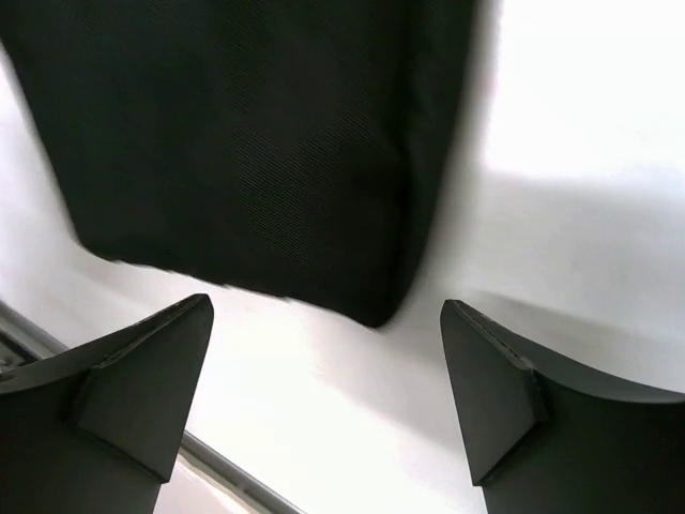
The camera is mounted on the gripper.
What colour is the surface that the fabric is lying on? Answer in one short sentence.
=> The surface is white.
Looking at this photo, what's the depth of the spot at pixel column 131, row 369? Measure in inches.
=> Close to 3.7 inches.
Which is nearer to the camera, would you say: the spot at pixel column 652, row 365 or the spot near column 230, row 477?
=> The spot at pixel column 652, row 365, I think.
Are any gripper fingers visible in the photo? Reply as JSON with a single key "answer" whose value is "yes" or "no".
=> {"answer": "yes"}
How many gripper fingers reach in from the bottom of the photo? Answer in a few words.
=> Two gripper fingers
